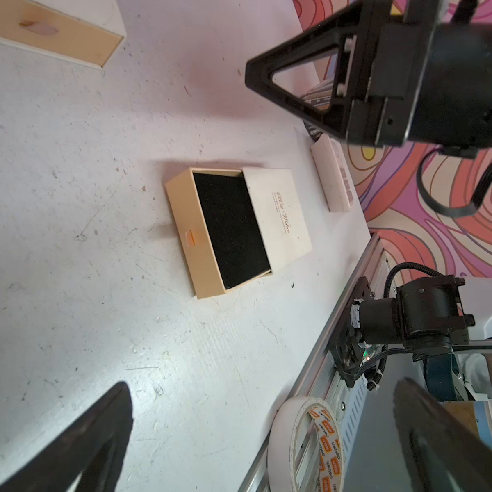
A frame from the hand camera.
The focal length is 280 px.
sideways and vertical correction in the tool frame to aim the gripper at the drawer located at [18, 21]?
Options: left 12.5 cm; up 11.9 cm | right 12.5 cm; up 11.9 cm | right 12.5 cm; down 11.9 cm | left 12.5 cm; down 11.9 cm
left 12.5 cm; up 11.9 cm
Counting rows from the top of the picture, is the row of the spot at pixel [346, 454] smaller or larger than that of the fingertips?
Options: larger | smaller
larger
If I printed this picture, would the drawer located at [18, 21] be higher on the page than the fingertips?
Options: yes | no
yes
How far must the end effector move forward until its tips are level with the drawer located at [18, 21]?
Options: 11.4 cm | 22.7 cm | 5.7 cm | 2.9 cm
11.4 cm
